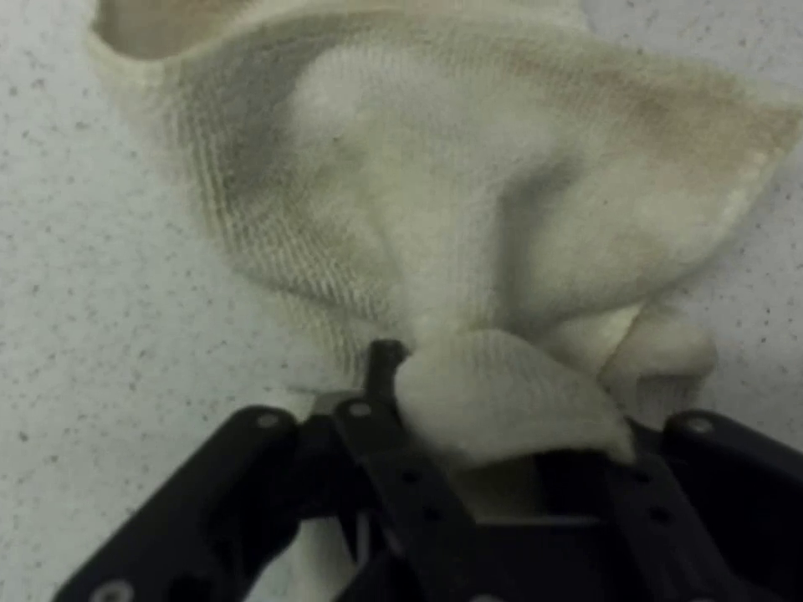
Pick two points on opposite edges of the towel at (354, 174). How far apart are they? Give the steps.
Actual size ≈ 15.3 cm
Opposite edges: (98, 74), (659, 294)
Size in pixels = √((659 - 98)² + (294 - 74)²) = 603 px
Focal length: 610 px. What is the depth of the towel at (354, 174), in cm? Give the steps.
Distance from the camera = focal length · actual size / size in pixels = 610 · 15.3 / 603 = 15.5 cm
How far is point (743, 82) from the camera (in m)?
0.153
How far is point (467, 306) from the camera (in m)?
0.151
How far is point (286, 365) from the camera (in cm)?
16.7
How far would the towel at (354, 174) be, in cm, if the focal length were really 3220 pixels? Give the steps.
Distance from the camera = focal length · actual size / size in pixels = 3220 · 15.3 / 603 = 81.7 cm
